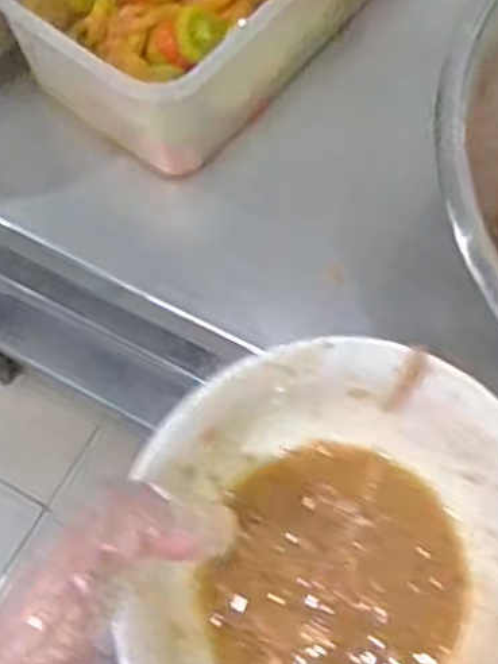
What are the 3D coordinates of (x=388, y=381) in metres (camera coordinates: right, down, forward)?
(0.057, 0.020, 0.367)

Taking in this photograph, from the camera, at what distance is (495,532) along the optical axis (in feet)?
1.231

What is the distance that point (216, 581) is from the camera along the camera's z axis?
0.376m

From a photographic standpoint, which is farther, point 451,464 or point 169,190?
point 169,190

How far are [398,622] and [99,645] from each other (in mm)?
131

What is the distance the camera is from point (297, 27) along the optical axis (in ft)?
1.771

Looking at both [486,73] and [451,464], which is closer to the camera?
[451,464]

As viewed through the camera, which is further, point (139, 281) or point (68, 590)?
point (139, 281)

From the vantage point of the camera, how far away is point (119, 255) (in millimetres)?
609

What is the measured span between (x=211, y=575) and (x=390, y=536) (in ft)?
0.256

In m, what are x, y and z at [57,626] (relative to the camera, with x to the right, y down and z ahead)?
(-0.062, 0.095, 0.305)

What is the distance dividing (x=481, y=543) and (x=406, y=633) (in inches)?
1.90

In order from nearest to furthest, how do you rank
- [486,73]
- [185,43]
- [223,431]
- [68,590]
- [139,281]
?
[68,590] < [223,431] < [486,73] < [185,43] < [139,281]

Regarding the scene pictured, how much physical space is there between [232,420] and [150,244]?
0.253m

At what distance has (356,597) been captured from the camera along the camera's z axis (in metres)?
0.382

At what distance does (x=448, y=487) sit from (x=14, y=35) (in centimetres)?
39.0

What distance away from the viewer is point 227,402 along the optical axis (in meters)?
0.358

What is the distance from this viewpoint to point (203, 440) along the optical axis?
365mm

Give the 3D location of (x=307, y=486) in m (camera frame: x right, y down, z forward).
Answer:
(0.026, 0.067, 0.394)

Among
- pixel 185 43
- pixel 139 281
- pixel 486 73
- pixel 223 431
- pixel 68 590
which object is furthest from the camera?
pixel 139 281

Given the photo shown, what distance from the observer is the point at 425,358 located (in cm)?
35.9

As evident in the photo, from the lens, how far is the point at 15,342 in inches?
54.19

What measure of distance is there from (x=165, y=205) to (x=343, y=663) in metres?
0.319
